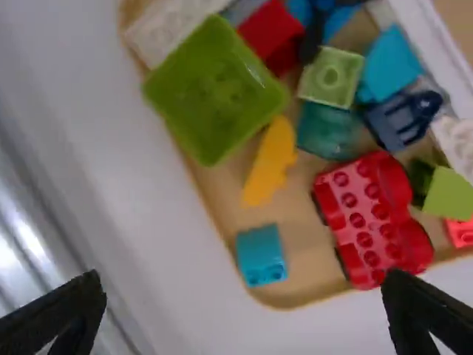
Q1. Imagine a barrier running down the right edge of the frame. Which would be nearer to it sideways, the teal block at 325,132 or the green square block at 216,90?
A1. the teal block

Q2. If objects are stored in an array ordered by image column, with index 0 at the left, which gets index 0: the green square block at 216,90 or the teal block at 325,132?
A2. the green square block

